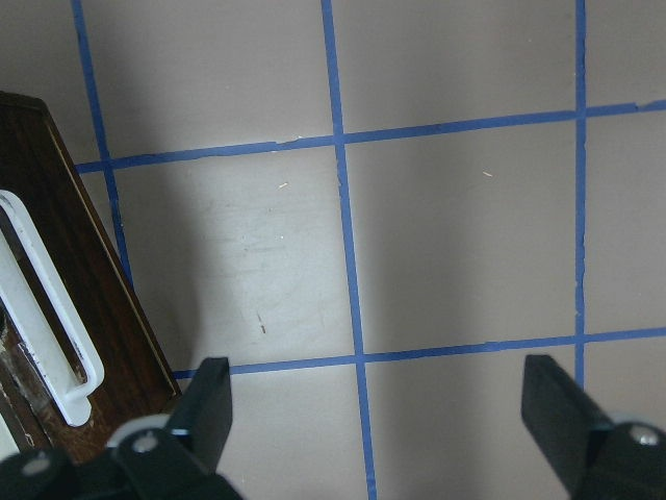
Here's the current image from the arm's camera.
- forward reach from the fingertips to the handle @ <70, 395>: 18.0 centimetres
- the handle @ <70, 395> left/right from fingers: 21.8 centimetres left
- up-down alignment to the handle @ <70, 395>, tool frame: 11.1 centimetres down
